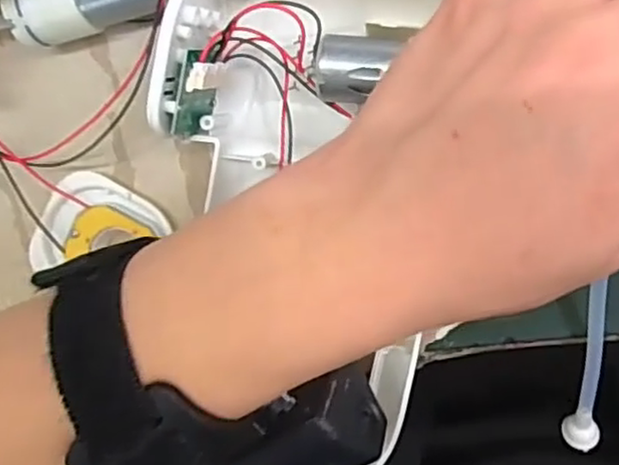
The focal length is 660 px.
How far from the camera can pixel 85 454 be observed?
18.2 cm

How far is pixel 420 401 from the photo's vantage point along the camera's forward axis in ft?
1.15

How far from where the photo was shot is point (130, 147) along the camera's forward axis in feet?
0.91

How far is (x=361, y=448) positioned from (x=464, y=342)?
67 mm

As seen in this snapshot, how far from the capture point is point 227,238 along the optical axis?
17.4 cm

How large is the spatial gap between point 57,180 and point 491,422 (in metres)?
0.25

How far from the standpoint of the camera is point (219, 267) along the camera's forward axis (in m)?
0.17

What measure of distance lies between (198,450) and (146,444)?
13 millimetres

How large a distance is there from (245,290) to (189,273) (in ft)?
0.06

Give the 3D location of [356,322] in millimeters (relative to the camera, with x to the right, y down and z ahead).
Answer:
(12, 20, 159)

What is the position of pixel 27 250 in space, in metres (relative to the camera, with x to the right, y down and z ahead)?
(-0.113, 0.005, 0.291)

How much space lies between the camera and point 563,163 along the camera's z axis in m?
0.14

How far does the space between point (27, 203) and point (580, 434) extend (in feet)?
0.79

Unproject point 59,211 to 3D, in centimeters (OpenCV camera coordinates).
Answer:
(-9.8, -1.0, 28.2)

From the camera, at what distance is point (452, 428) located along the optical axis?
37.1cm

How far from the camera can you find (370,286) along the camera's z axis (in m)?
0.16

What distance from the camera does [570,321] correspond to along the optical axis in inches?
9.84

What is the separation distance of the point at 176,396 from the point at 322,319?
0.04 meters
